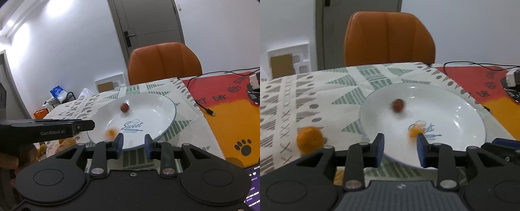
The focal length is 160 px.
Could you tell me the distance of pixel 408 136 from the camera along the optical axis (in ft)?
0.832

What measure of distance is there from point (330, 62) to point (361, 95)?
138.4 cm

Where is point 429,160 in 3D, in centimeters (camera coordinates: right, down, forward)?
(2.4, 3.5, 9.6)

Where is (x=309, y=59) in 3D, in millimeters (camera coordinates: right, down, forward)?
(-800, -443, 1415)

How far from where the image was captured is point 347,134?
24.7 cm

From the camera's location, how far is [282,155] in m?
0.194

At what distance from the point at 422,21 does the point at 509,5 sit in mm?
822

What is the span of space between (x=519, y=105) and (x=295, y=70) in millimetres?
1717

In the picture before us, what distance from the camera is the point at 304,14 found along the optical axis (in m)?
1.169

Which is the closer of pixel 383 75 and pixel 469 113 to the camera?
pixel 469 113

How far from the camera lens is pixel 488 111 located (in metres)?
0.305

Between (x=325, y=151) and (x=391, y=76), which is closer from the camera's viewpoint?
(x=325, y=151)

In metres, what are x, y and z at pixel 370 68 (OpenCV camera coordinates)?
(-0.059, -0.109, 0.465)

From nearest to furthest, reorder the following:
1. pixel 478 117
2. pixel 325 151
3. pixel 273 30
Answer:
pixel 325 151 → pixel 478 117 → pixel 273 30

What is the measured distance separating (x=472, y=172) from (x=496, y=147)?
0.325 ft

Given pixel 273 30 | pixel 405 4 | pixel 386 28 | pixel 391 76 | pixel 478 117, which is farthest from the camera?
pixel 405 4

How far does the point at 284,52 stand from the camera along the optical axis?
125.1 cm

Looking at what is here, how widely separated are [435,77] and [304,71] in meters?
1.436

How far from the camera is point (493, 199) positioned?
0.044 metres

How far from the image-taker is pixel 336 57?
1.540 metres

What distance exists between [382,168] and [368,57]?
1.792ft

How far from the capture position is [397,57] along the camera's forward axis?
0.778m

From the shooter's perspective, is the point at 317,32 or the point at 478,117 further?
the point at 317,32
